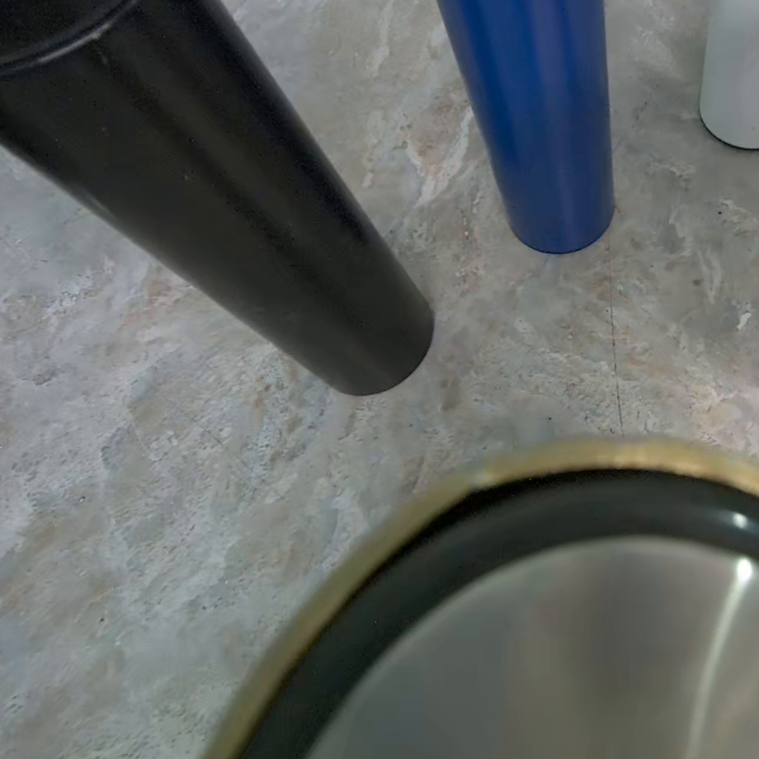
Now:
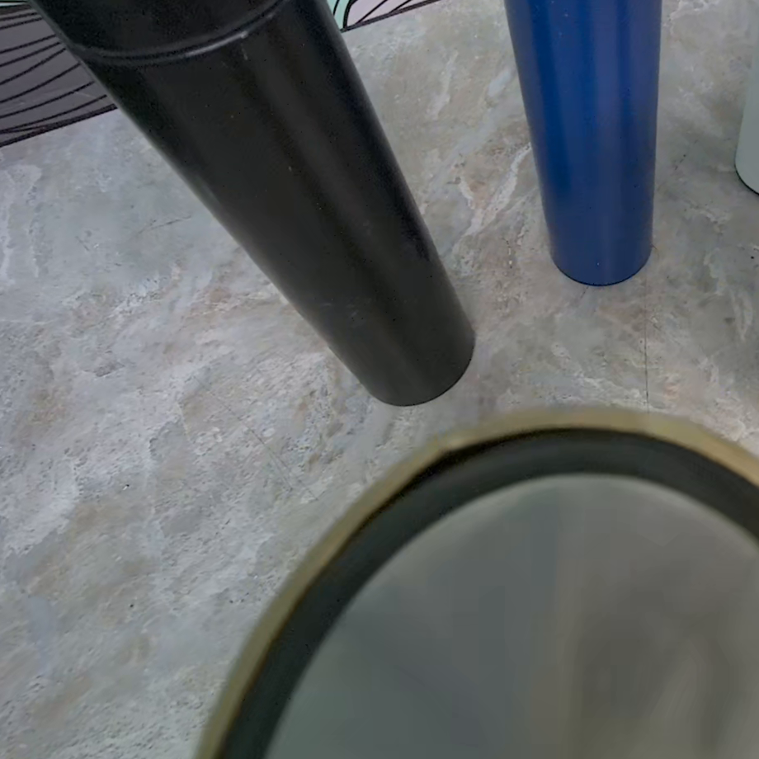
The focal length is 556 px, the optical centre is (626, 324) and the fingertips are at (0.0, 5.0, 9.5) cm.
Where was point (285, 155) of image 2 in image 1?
[181, 163]
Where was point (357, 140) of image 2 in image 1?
[268, 132]
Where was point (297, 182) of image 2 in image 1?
[201, 190]
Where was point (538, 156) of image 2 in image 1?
[481, 122]
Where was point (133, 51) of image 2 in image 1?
out of view
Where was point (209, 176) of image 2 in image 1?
[100, 193]
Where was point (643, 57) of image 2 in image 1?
[583, 12]
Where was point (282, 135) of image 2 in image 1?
[173, 141]
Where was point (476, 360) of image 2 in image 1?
[437, 342]
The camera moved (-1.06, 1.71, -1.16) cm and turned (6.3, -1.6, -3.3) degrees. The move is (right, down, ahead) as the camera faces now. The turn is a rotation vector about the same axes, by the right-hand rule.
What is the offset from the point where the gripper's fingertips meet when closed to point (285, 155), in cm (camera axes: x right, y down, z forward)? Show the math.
Match in image 1: (181, 163)
Lens distortion: small
Corrected for the turn = (181, 163) rotated by (-6.3, 1.6, 3.3) degrees = (225, 207)
Disparity in x = 225 − 285 = -60 px
Pixels from centre = 225 − 626 = -401 px
Depth = (focal length × move right − pixels from centre × move ahead) ÷ disparity = (556 × (-1.06) − (-401) × (-1.16)) ÷ (-60) = (-589.36 − 465.16) ÷ (-60) = -1054.52 ÷ (-60) = 17.6 cm
Right of the camera ≈ -10.8 cm
Down from the camera ≈ -5.0 cm
From the fingertips = (right, down, depth) − fingertips = (-10.8, -5.0, 17.6) − (0.0, 5.0, 9.5) = (-10.8, -10.0, 8.1) cm
Would closing now pinch that exact spot? no
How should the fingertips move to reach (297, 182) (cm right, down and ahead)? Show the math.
Match in image 1: (201, 190)
Lens distortion: small
Corrected for the turn = (201, 190) rotated by (-6.3, 1.6, 3.3) degrees = (240, 233)
Disparity in x = 240 − 297 = -57 px
Pixels from centre = 240 − 626 = -386 px
Depth = (focal length × move right − pixels from centre × move ahead) ÷ disparity = (556 × (-1.06) − (-386) × (-1.16)) ÷ (-57) = (-589.36 − 447.76) ÷ (-57) = -1037.12 ÷ (-57) = 18.2 cm
Right of the camera ≈ -10.8 cm
Down from the camera ≈ -4.4 cm
From the fingertips = (right, down, depth) − fingertips = (-10.8, -4.4, 18.2) − (0.0, 5.0, 9.5) = (-10.8, -9.4, 8.7) cm
Would closing now pinch that exact spot? no
